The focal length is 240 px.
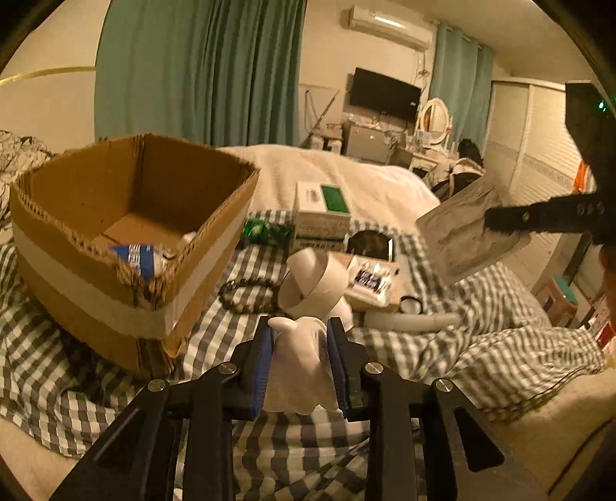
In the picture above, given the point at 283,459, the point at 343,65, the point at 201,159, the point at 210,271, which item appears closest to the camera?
the point at 283,459

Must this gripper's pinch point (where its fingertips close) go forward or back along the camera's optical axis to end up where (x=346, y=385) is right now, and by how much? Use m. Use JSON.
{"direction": "back", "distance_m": 0.057}

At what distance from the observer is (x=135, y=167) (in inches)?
11.98

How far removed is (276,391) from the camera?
102 mm

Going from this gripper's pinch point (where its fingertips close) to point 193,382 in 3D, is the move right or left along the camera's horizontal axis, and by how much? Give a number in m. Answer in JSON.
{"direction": "left", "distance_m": 0.037}

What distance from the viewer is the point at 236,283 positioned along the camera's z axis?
0.978 ft

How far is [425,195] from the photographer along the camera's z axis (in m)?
0.65

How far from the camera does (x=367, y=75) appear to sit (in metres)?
1.69

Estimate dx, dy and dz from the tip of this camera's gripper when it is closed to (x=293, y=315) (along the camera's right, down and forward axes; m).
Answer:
(-0.006, 0.017, 0.108)

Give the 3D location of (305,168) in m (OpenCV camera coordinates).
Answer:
(0.016, -0.242, 0.564)

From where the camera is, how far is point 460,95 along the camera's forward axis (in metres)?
1.62

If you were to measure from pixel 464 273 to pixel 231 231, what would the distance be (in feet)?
0.76

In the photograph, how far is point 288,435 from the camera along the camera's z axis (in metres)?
0.12

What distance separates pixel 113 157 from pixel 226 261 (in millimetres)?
243

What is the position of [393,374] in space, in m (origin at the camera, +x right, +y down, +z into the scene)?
(0.033, 0.039, 0.072)

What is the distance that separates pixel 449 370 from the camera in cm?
16.3

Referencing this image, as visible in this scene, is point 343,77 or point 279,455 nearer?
point 279,455

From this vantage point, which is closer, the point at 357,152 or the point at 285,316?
the point at 285,316

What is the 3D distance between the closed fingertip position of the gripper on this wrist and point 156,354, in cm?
10.4

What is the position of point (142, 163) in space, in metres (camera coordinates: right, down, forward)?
(-0.265, -0.170, 0.311)

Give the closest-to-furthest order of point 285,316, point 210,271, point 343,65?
1. point 210,271
2. point 285,316
3. point 343,65

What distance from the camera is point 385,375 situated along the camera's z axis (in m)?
0.07

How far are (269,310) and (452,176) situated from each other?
164.1cm

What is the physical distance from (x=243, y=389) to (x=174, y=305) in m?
0.08

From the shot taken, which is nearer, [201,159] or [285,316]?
[285,316]

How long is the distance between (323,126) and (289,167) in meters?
1.84

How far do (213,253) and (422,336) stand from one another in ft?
0.77
